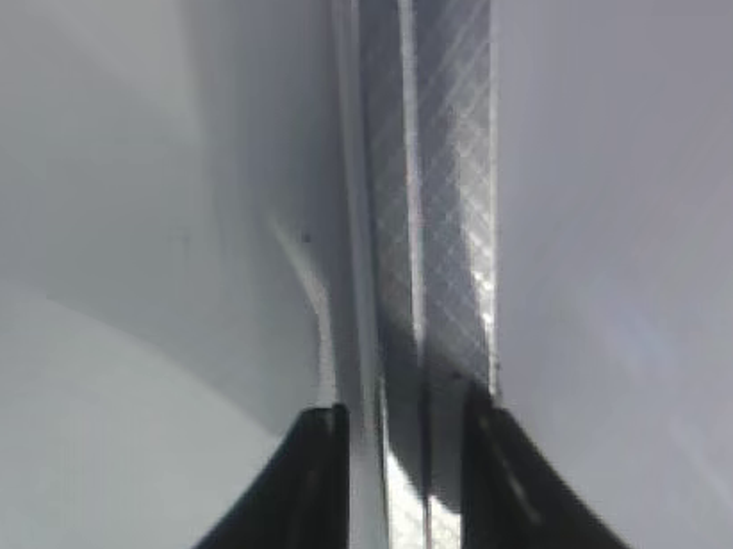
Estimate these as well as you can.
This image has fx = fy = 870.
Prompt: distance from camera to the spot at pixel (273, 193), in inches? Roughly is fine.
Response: 4

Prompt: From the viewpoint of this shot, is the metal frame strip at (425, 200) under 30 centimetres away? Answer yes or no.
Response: Yes

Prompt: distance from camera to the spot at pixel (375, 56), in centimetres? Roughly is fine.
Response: 10

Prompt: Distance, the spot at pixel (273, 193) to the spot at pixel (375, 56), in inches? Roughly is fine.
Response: 1

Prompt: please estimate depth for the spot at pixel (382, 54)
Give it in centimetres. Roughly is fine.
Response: 10

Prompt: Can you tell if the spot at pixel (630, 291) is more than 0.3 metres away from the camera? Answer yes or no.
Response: No

